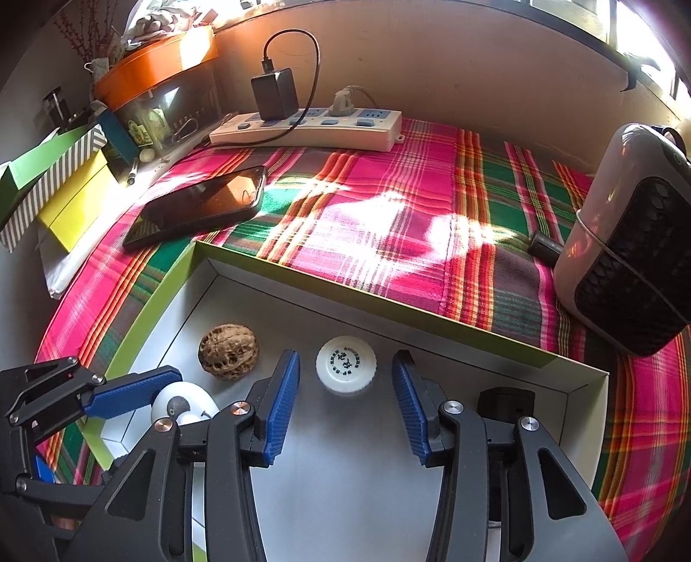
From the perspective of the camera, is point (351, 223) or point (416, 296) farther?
point (351, 223)

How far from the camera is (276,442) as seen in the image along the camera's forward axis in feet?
0.23

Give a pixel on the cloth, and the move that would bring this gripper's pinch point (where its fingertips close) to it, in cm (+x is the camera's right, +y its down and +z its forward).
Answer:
(389, 208), offset (3.4, -9.9, 6.5)

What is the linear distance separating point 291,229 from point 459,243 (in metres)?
0.12

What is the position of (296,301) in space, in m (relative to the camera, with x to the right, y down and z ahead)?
(-0.026, 0.006, 0.146)

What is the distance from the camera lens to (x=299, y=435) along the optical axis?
11.3 centimetres

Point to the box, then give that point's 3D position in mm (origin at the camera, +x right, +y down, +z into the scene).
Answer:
(302,281), at (-19, -4, 126)

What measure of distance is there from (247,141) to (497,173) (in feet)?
0.98

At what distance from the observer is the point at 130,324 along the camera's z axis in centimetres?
15.9

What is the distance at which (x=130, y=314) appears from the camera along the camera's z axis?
164 millimetres

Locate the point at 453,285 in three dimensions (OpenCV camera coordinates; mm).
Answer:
(67, -3, 152)

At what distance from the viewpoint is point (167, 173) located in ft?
0.99

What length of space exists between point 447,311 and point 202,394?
0.14 metres

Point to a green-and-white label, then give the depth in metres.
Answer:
(141, 130), 0.315 metres

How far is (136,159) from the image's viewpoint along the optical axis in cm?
35.9

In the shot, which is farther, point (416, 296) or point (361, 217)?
point (361, 217)

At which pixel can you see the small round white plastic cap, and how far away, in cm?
(346, 364), 11.2 cm

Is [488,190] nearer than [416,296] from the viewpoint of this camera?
No

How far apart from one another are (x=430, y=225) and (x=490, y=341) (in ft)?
0.35

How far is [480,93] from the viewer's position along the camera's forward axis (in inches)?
9.93

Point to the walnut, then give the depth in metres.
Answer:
[228, 351], 0.113 metres

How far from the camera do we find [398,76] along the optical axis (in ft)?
0.94

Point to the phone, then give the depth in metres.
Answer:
[199, 205], 0.210 metres
